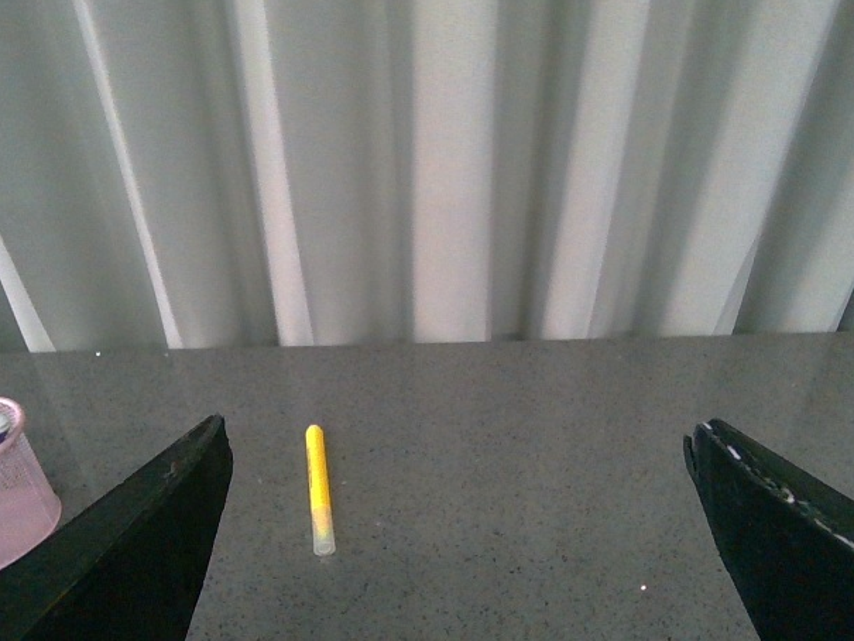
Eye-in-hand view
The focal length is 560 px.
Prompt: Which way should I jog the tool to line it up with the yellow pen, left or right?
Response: left

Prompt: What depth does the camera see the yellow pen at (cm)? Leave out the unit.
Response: 44.9

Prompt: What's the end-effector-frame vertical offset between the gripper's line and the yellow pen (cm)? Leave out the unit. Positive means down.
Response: 28.8

